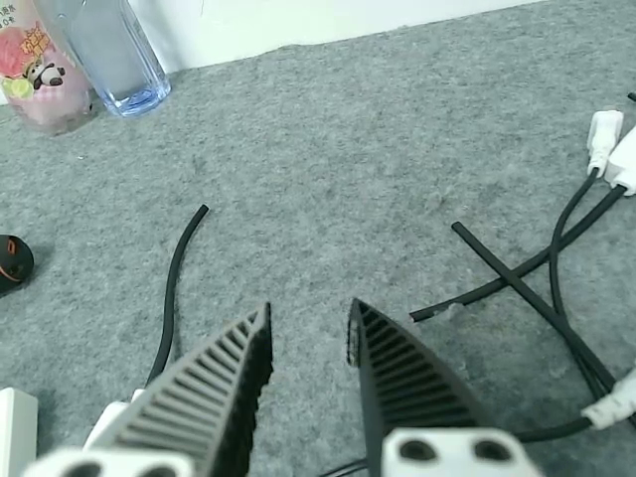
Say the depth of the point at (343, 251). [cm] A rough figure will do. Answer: approx. 25 cm
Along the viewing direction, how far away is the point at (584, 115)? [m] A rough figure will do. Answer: approx. 0.28 m
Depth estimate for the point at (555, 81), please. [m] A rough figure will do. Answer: approx. 0.31 m
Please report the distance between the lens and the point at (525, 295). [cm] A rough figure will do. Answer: approx. 21 cm
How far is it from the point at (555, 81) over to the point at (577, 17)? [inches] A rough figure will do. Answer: approx. 4 in
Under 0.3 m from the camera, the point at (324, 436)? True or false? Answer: true
